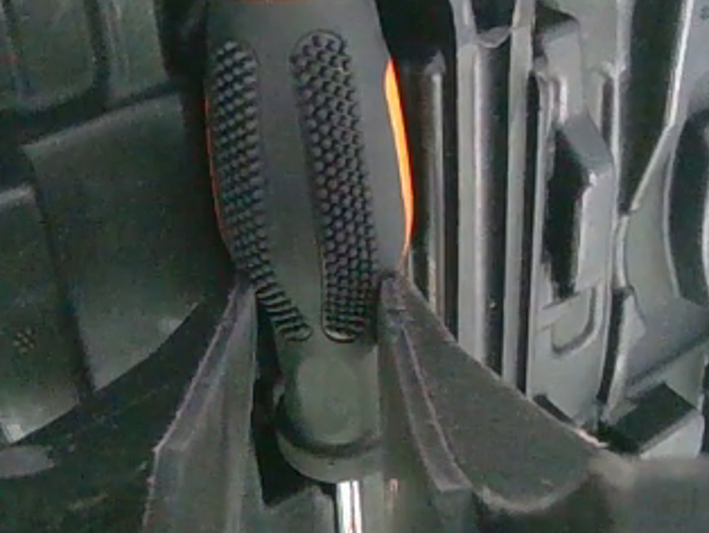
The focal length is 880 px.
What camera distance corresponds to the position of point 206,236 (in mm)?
137

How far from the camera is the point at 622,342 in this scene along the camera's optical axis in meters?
0.25

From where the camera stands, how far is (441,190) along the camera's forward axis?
149 mm

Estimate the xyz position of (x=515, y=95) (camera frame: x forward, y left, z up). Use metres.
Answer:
(0.144, -0.027, 0.028)

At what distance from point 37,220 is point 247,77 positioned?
0.03m

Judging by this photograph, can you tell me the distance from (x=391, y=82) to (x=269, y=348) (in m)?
0.05

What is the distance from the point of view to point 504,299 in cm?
16.9

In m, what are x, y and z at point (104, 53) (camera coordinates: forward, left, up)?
(0.117, 0.034, 0.029)

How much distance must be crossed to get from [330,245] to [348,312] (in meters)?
0.01

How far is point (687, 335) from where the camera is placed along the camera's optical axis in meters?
0.27

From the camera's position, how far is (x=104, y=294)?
127mm

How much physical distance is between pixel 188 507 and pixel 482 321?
0.10 metres

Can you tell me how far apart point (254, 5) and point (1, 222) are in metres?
0.04

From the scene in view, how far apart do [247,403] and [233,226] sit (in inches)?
1.11

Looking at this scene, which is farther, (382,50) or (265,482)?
(265,482)

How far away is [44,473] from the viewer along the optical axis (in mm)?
71

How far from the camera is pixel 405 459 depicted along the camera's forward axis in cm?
9.5

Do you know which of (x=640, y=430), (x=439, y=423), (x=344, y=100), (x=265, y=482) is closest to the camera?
(x=439, y=423)

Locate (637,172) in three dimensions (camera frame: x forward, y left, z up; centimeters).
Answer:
(20.4, -6.6, 2.2)

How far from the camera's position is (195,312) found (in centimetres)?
12.6

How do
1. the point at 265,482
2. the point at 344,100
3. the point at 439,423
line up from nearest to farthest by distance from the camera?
the point at 439,423
the point at 344,100
the point at 265,482

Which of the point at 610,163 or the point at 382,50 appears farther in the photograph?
the point at 610,163

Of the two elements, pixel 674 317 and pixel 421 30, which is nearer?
pixel 421 30
